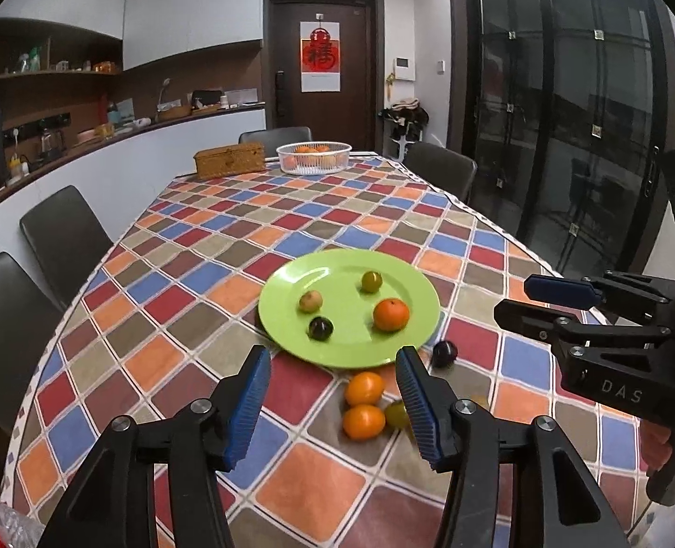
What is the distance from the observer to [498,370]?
26.9cm

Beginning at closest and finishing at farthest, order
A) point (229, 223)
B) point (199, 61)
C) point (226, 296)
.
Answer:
point (226, 296), point (229, 223), point (199, 61)

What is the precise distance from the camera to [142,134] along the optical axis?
1.465 metres

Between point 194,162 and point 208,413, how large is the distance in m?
2.097

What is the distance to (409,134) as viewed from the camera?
203.8cm

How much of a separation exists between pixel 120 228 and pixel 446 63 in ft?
7.648

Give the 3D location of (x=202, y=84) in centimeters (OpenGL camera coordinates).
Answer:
(-100.8, 143.7, -164.3)

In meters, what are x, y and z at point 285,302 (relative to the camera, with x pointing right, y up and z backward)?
(-0.064, -0.035, -0.349)

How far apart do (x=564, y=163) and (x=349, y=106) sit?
182.1 centimetres

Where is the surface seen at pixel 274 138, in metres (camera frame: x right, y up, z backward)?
(-0.296, 0.649, -1.243)

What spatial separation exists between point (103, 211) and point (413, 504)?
158.8cm

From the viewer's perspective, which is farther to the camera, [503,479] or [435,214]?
[435,214]

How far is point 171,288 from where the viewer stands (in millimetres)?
392

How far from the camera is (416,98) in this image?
2.043 metres

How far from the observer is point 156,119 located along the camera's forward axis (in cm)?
160.5

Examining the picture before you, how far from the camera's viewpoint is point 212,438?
0.217 ft

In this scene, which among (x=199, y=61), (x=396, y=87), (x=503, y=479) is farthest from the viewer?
(x=396, y=87)

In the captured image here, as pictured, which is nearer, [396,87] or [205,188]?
[205,188]

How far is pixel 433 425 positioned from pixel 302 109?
2.535 m

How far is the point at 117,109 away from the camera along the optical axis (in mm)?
1489

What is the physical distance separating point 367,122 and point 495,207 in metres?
1.350

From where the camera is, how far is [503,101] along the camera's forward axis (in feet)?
4.321

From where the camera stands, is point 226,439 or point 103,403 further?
point 103,403
